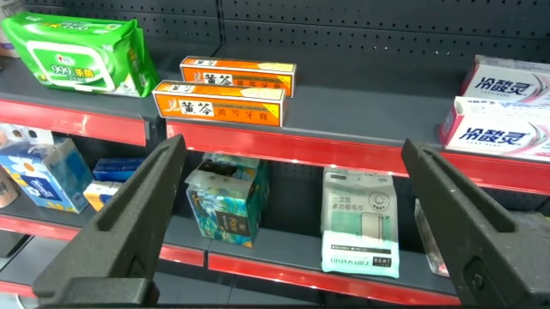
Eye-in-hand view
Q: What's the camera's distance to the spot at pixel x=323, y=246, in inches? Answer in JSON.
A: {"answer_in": 25.2}
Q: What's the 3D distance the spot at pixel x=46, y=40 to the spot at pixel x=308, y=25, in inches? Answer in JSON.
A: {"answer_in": 17.2}
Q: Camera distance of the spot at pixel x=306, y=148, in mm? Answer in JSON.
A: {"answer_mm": 390}
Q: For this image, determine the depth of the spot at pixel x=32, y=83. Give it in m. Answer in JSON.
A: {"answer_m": 0.482}
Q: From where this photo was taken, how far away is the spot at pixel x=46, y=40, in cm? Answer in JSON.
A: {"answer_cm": 40.0}
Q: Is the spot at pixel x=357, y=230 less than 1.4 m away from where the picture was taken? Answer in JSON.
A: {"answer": true}
